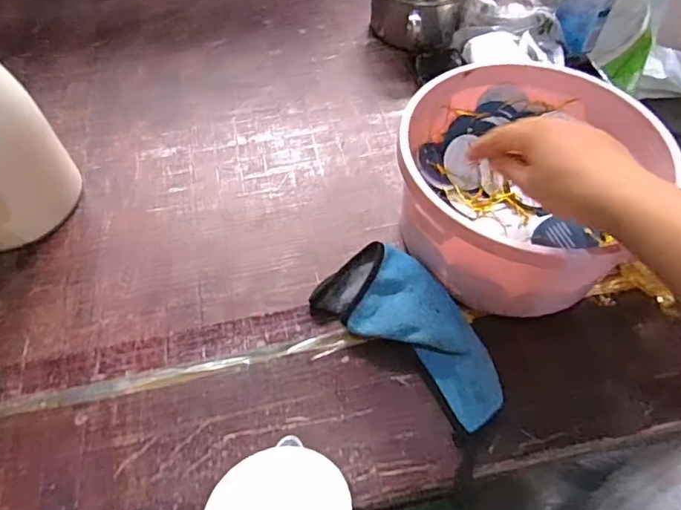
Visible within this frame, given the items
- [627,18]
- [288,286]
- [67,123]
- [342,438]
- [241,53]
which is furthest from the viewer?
[627,18]

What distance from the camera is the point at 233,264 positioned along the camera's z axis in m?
0.55

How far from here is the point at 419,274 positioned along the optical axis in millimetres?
502

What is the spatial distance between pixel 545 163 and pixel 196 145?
1.339 ft

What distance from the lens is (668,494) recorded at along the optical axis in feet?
1.53

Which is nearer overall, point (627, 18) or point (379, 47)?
point (379, 47)

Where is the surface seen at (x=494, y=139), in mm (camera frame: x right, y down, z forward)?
(121, -93, 430)

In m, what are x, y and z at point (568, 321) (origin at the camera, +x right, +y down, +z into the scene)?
(0.217, 0.061, 0.547)

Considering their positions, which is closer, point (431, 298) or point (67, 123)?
point (431, 298)

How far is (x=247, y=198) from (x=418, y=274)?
0.690 feet

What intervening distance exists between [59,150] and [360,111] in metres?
0.35

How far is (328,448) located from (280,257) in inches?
7.32

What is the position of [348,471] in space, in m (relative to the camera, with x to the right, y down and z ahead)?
(0.005, 0.164, 0.442)

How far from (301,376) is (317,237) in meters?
0.15

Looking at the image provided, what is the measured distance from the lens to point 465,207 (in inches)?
20.34

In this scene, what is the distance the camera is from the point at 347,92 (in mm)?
684

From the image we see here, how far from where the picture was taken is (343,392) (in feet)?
1.57

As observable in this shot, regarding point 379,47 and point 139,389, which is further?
point 379,47

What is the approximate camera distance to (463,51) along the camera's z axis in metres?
0.71

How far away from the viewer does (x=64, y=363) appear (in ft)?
1.57

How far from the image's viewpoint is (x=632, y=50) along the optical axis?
1.09 metres

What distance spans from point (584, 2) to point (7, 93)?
676mm

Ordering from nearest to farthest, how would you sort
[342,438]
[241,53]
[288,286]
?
[342,438] < [288,286] < [241,53]
